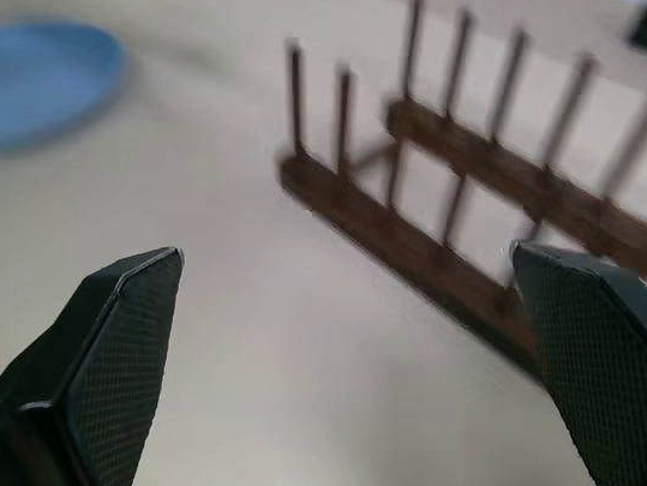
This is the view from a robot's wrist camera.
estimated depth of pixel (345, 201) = 28 centimeters
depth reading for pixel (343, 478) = 19 centimeters
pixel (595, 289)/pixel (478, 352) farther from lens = pixel (478, 352)
